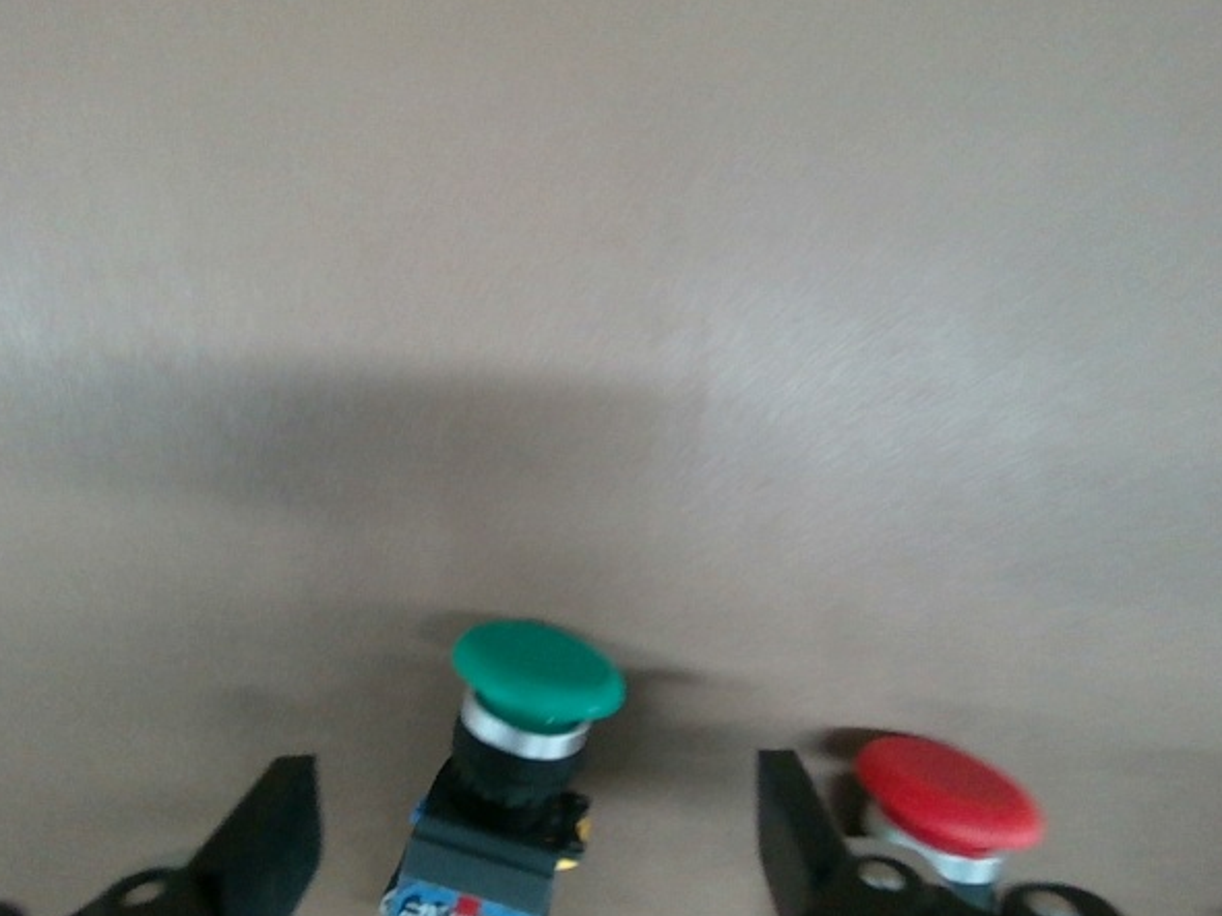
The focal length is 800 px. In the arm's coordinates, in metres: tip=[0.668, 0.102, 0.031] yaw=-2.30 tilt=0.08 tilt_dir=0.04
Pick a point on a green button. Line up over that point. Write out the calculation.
Green button: pixel (526, 749)
Spot straight below the gripper: (541, 758)
Gap right in the picture ≈ -0.003 m
Gap up in the picture ≈ 0.002 m
Picture right, in the arm's axes = (cos(yaw), sin(yaw)) = (cos(-2.30), sin(-2.30)) = (-0.666, -0.746)
Picture up, in the arm's axes = (-sin(yaw), cos(yaw)) = (0.746, -0.666)
Move = gap right × picture right + gap up × picture up = -0.003 × (-0.666, -0.746) + 0.002 × (0.746, -0.666) = (0.003, 0.001) m
New position = tip + move = (0.668, 0.102) + (0.003, 0.001) = (0.671, 0.103) m
Distance to move = √(0.003² + 0.001²) = 0.003 m
Lined up before the move (within 0.02 m)? 0.003 < 0.02, so yes
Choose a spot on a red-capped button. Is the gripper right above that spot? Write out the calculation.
Red-capped button: pixel (948, 795)
Spot straight below the gripper: (541, 758)
Gap right in the picture ≈ 0.088 m
Gap up in the picture ≈ -0.010 m
Picture right, in the arm's axes = (cos(yaw), sin(yaw)) = (cos(-2.30), sin(-2.30)) = (-0.666, -0.746)
Picture up, in the arm's axes = (-sin(yaw), cos(yaw)) = (0.746, -0.666)
Move = gap right × picture right + gap up × picture up = 0.088 × (-0.666, -0.746) + (-0.010) × (0.746, -0.666) = (-0.066, -0.059) m
New position = tip + move = (0.668, 0.102) + (-0.066, -0.059) = (0.602, 0.043) m
Distance to move = √((-0.066)² + (-0.059)²) = 0.089 m
Lined up (within 0.02 m)? 0.089 ≥ 0.02, so no
